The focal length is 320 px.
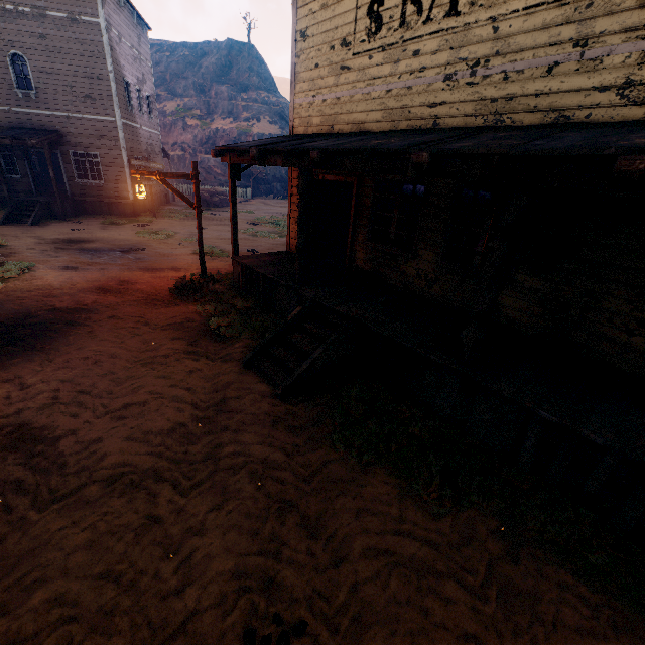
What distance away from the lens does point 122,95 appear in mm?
17438

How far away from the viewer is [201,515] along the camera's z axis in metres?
3.42

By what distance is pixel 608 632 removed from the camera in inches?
109

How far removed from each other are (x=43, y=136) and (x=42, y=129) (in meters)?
1.57

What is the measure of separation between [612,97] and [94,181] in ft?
72.1

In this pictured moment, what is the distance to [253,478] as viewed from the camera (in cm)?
389

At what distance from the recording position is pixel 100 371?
556 cm

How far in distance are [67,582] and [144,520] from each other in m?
0.68

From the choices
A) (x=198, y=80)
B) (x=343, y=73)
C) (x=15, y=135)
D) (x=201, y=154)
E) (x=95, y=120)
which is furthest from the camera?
(x=198, y=80)

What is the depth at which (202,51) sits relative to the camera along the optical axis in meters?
52.4

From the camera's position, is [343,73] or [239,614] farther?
[343,73]

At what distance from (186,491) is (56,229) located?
16.8m

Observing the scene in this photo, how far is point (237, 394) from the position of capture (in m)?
5.27

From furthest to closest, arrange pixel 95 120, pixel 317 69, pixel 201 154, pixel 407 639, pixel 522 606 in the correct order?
pixel 201 154 → pixel 95 120 → pixel 317 69 → pixel 522 606 → pixel 407 639

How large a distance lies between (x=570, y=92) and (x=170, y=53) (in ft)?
221

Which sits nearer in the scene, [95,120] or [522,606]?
[522,606]

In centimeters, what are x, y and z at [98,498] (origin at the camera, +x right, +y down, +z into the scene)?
(-246, 193, 353)

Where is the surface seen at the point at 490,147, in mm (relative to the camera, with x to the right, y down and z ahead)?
(1746, -1819, 3355)

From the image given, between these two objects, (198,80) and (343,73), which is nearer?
(343,73)

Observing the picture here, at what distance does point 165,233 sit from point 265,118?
119ft

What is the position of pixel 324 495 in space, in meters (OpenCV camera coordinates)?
(0.02, 2.01, 3.74)

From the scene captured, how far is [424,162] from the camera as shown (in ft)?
12.7

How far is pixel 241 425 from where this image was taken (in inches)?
183
